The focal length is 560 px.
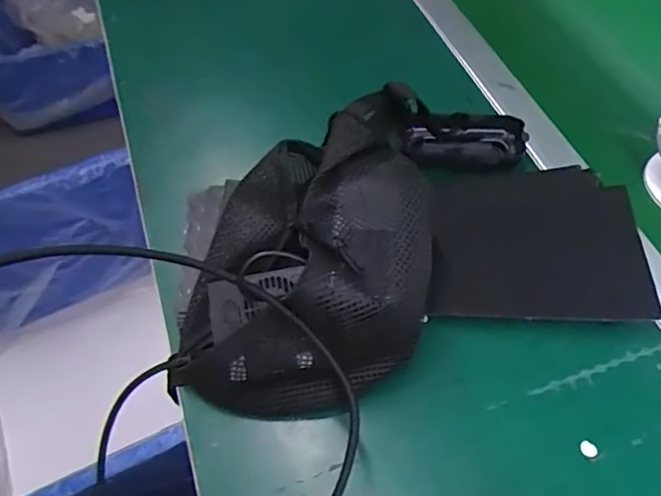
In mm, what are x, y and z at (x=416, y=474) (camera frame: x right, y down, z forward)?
(56, 148, 364)

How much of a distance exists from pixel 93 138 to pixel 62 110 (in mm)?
95

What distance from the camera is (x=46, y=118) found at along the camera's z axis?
4.518ft

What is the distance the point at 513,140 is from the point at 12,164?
1.367 metres

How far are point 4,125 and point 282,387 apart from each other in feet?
4.459

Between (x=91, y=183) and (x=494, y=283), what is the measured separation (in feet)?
1.735

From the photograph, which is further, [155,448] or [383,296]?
[155,448]

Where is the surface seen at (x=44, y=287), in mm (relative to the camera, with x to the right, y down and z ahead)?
(-410, 57, 805)

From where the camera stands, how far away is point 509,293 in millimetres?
545

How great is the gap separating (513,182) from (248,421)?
29.8 cm

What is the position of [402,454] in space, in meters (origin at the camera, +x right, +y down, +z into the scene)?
(0.048, 0.137, 0.368)

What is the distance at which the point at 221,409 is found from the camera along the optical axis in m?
0.388

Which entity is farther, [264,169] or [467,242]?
[467,242]

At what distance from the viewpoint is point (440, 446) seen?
1.223 ft

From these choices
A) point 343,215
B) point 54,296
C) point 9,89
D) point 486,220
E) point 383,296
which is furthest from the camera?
point 9,89

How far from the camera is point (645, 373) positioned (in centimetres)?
39.0

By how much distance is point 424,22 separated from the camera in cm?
107.8

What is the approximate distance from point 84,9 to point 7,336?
86.1 centimetres

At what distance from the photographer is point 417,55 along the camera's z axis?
113.6 centimetres

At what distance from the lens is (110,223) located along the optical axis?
794 millimetres

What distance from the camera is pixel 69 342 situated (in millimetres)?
918

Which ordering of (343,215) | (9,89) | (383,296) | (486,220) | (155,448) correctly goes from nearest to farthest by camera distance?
(383,296)
(343,215)
(486,220)
(155,448)
(9,89)

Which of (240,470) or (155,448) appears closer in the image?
(240,470)
